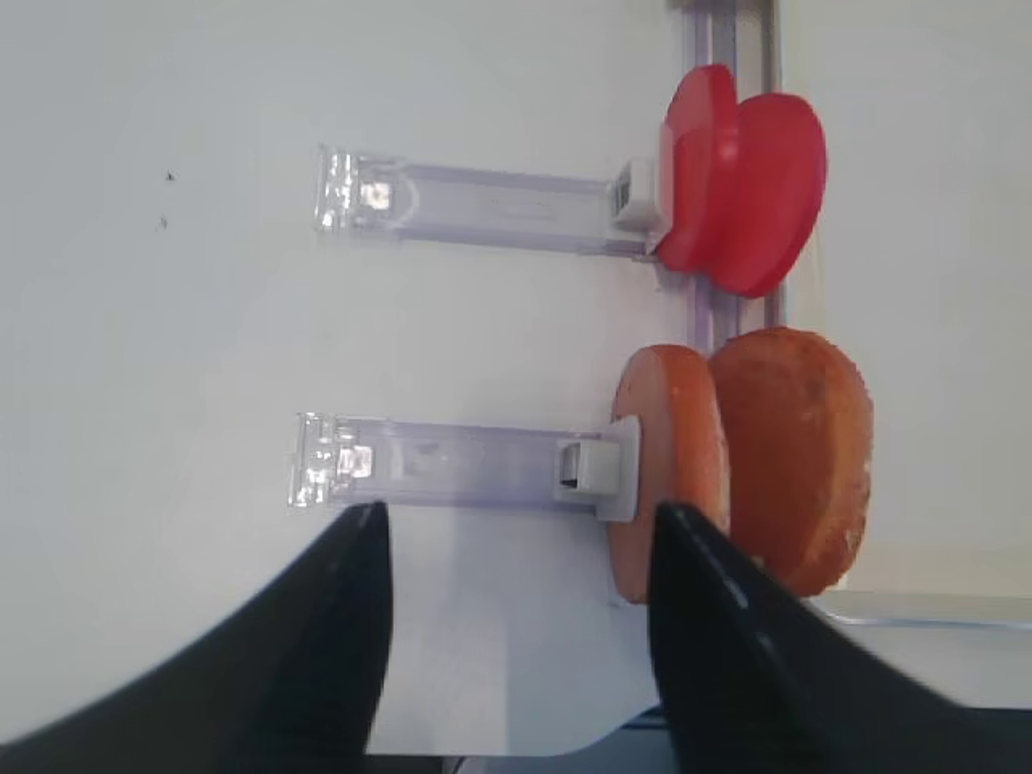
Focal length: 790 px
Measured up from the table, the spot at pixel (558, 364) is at 0.00 meters.
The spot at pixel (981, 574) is 0.00 meters above the table.
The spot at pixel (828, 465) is 0.09 meters above the table.
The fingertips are 0.21 meters off the table.
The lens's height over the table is 0.33 meters.
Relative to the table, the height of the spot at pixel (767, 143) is 0.07 meters.
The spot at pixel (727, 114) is 0.08 meters above the table.
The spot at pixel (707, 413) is 0.09 meters above the table.
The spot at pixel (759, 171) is 0.06 meters above the table.
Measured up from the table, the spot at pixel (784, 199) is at 0.07 meters.
